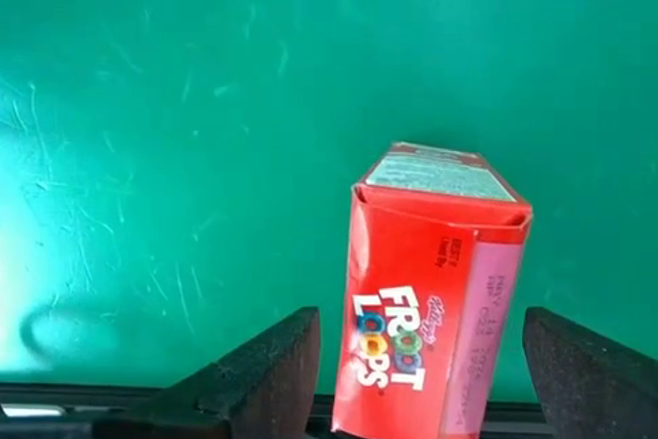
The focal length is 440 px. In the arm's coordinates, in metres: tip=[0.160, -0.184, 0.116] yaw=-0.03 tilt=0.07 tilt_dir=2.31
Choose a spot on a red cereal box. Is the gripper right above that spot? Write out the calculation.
Red cereal box: pixel (441, 215)
Spot straight below the gripper: (423, 325)
Error right in the picture ≈ 0.003 m
Error up in the picture ≈ 0.028 m
Picture right, in the arm's axes = (cos(yaw), sin(yaw)) = (cos(-0.03), sin(-0.03)) = (1.000, -0.030)
Picture up, in the arm's axes = (-sin(yaw), cos(yaw)) = (0.030, 1.000)
Move = error right × picture right + error up × picture up = 0.003 × (1.000, -0.030) + 0.028 × (0.030, 1.000) = (0.004, 0.028) m
Goal = tip + move = (0.160, -0.184) + (0.004, 0.028) = (0.164, -0.156) m
Distance to move = √(0.004² + 0.028²) = 0.028 m
Lined up (within 0.02 m)? 0.028 ≥ 0.02, so no
